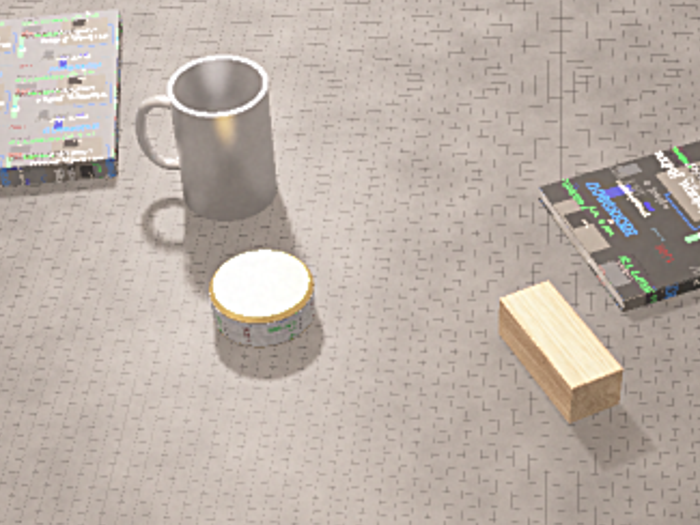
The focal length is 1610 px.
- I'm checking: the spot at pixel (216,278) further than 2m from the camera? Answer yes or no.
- no
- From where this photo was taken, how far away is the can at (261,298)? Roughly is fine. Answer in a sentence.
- In this image, the depth of the can at (261,298) is roughly 1.3m.
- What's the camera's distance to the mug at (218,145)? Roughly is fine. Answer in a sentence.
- The distance from the camera to the mug at (218,145) is 1.4m.
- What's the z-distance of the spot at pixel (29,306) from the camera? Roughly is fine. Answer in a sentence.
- The distance from the camera to the spot at pixel (29,306) is 1.3m.
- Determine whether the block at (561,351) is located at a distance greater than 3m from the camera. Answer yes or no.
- no
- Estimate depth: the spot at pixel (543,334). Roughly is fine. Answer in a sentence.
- The distance between the lens and the spot at pixel (543,334) is 1.2m.
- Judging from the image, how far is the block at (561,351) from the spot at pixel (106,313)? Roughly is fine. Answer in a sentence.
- The straight-line distance between the block at (561,351) and the spot at pixel (106,313) is 0.4m.
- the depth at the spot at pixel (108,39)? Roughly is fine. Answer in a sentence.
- Seen from the camera, the spot at pixel (108,39) lies at a depth of 1.6m.
